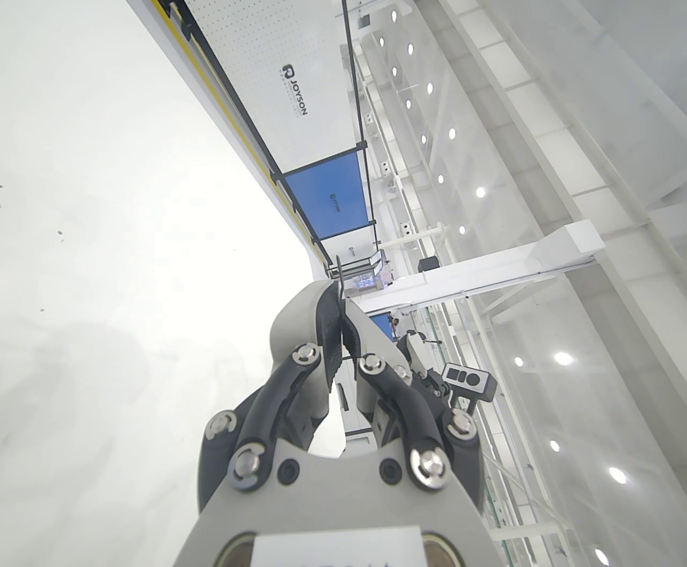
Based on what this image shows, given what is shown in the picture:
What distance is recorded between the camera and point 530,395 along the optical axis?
4569 mm

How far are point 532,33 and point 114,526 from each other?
5727 millimetres

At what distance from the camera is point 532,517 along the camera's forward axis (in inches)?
177.68

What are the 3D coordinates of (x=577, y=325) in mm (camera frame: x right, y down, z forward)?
(3551, 387, 3569)

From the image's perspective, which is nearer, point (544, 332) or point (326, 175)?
point (326, 175)

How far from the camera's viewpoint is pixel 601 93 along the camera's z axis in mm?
2714

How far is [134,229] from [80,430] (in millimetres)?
147

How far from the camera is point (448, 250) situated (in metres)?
5.591

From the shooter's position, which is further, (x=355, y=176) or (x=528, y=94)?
(x=528, y=94)

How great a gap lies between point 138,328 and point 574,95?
508.7cm

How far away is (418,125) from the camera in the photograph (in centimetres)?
588.5

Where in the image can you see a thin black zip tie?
(340,269)

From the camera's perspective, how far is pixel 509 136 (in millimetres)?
3998

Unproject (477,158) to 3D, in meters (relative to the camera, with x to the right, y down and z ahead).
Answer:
(2.624, -2.702, 4.587)

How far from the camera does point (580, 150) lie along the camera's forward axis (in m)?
3.277

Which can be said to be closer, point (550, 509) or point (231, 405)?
point (231, 405)

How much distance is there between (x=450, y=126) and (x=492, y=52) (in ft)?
4.343

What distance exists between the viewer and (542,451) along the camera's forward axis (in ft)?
14.490
